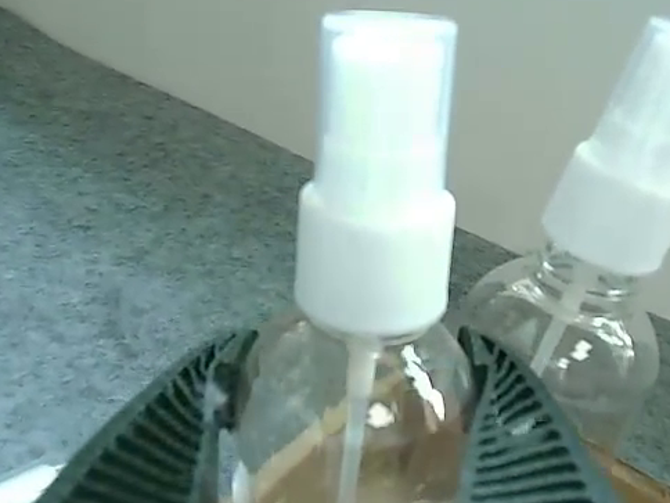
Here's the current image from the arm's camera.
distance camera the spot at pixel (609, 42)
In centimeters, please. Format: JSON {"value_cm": 27.7}
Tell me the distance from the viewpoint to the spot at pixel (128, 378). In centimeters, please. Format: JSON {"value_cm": 21.2}
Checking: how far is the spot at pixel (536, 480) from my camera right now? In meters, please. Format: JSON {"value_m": 0.085}
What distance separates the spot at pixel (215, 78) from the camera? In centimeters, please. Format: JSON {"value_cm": 41.6}
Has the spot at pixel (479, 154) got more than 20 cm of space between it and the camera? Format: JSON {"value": true}
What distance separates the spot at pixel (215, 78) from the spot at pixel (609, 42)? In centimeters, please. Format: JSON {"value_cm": 24.8}
